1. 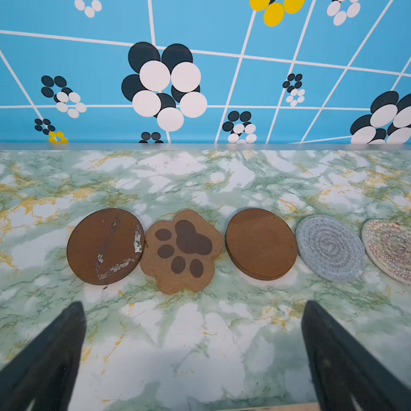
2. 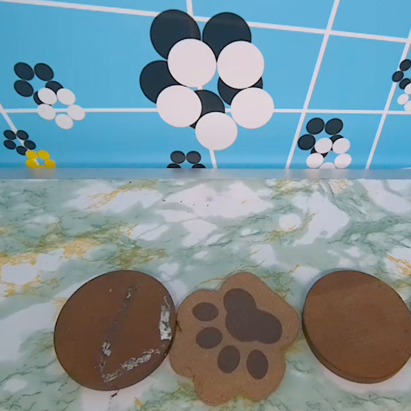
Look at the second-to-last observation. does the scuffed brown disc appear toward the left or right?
left
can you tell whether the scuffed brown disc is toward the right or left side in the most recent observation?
left
